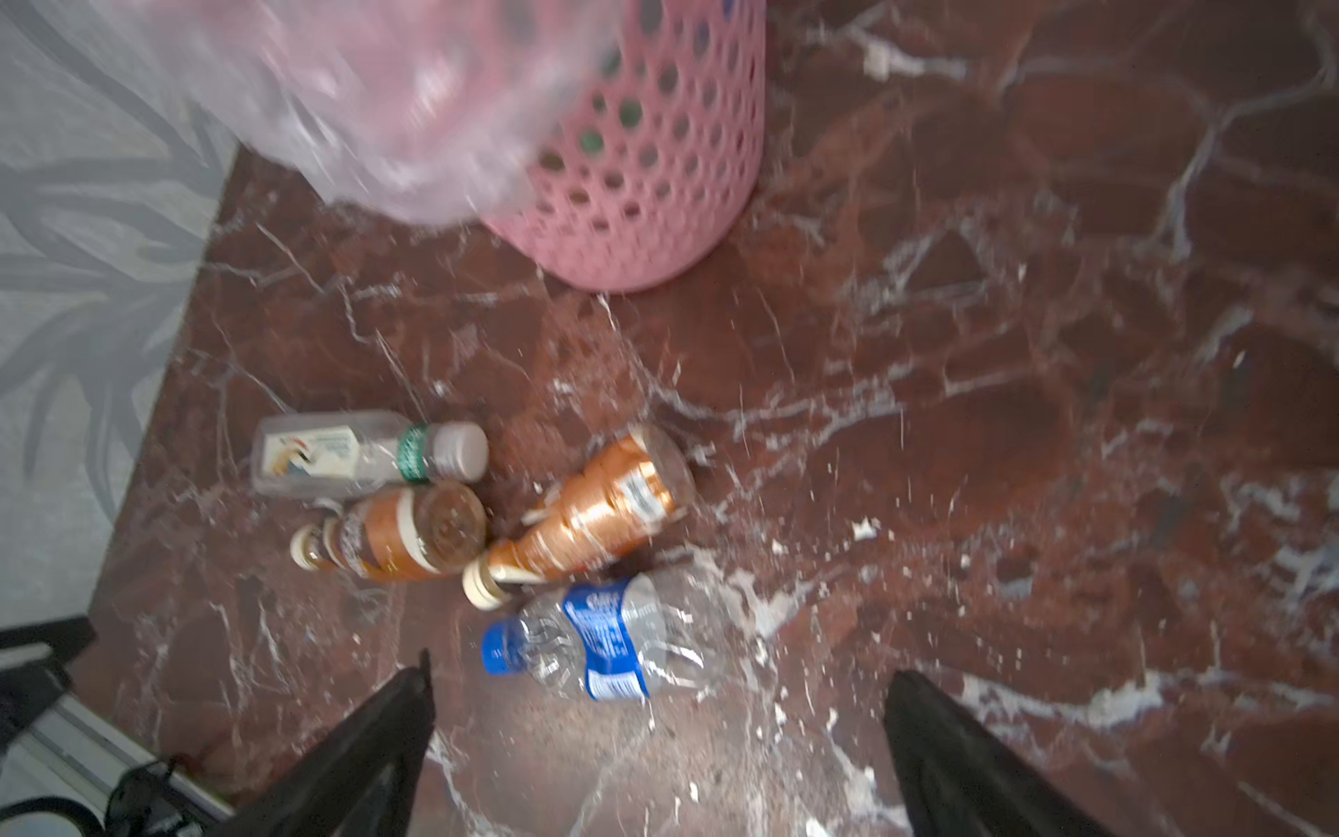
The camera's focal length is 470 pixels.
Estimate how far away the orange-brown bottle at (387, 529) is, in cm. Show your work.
Physical size ~ 5.6 cm
Opposite edges: (382, 491), (394, 580)
Size in pixels = sqrt((394 - 382)**2 + (580 - 491)**2) = 90 px
Depth = focal length * physical size / size in pixels = 470 * 5.6 / 90 = 29.2 cm
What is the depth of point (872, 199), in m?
0.304
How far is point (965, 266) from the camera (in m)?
0.280
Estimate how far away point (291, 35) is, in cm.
12.2
